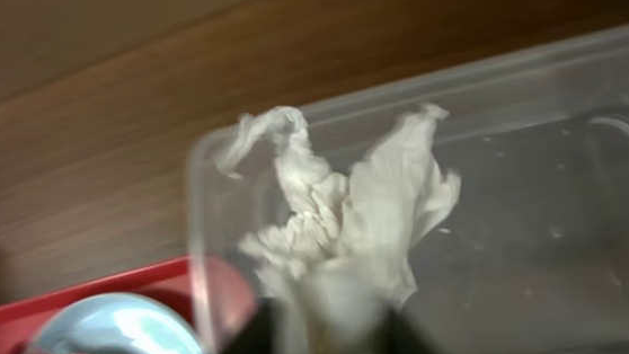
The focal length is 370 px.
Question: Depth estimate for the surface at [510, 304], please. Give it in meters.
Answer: 0.252

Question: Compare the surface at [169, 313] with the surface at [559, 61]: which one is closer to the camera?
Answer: surface at [559, 61]

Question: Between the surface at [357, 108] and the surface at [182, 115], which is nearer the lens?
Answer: surface at [357, 108]

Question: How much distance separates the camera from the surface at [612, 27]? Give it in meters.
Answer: 0.279

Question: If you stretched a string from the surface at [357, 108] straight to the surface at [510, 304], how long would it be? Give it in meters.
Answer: 0.179

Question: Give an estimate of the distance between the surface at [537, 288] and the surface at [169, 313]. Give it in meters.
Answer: 0.270

